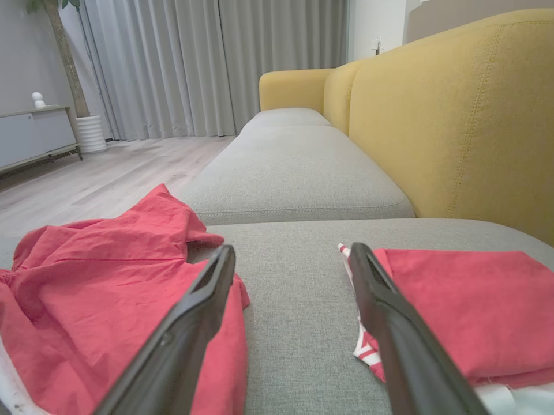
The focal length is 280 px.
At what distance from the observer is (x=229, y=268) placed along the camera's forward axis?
0.324 feet

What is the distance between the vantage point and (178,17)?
3256 mm

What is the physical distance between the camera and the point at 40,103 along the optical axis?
2585 millimetres

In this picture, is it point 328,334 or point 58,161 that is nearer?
point 328,334

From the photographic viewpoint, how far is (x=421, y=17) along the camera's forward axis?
1361mm

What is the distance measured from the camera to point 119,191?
1853 mm

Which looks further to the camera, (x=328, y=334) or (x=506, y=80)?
(x=506, y=80)

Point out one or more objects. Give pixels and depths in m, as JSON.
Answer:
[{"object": "yellow backrest", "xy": [484, 116], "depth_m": 0.467}, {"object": "garment", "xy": [92, 282], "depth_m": 0.256}]

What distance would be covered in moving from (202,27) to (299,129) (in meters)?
2.694

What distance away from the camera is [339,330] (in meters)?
0.223

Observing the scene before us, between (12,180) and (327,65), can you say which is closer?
(12,180)

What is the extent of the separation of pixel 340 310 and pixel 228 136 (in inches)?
142.40

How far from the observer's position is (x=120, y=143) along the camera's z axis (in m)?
3.505

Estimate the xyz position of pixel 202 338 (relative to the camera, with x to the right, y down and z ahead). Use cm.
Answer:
(-2.0, 3.6, 7.6)

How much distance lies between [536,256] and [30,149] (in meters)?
2.938

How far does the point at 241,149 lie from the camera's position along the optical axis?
1.009m

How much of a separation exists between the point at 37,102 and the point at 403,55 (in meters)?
3.047

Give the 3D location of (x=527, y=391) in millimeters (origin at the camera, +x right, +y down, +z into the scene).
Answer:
(160, 117, 160)
